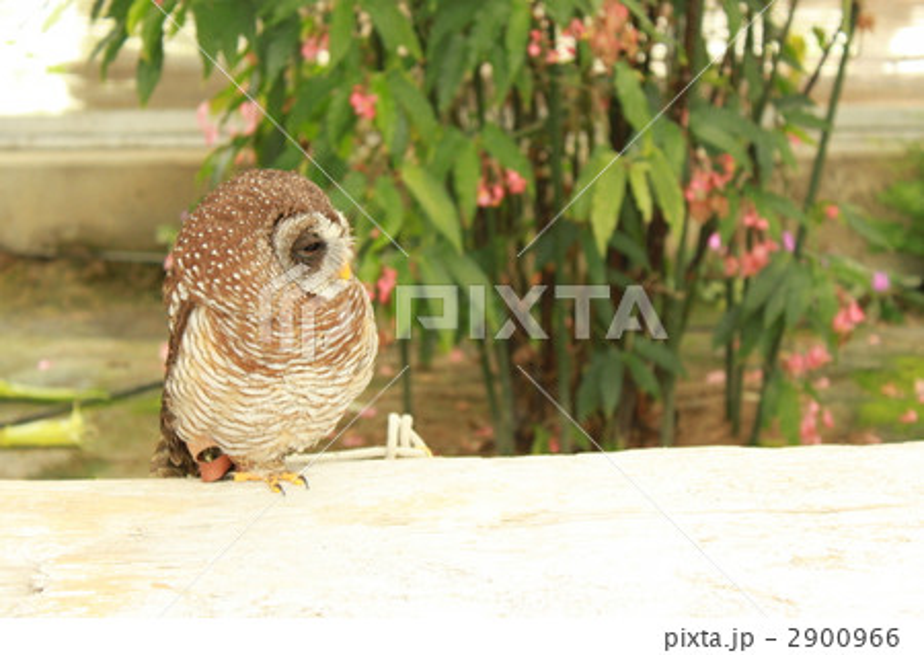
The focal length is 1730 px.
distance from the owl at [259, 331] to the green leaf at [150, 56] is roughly 0.68 metres
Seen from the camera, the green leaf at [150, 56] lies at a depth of 2.03 metres.
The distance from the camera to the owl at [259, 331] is 1.46 metres.
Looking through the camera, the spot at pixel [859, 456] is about 1.75 metres away.
